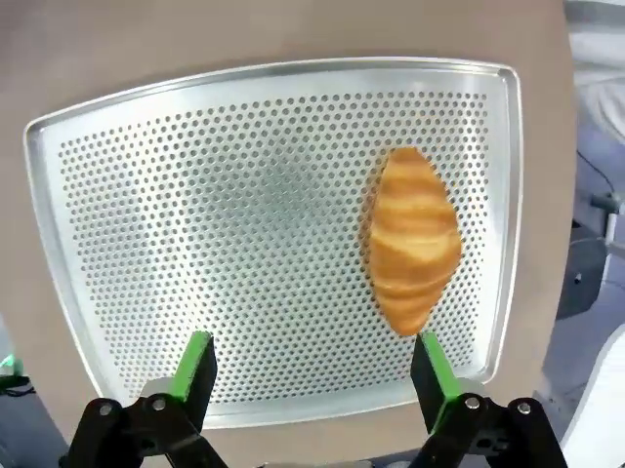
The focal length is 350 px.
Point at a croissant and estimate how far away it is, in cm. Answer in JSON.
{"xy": [413, 240], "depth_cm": 22.5}
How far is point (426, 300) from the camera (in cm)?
24.9
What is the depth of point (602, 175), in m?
1.23
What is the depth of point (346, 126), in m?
0.25
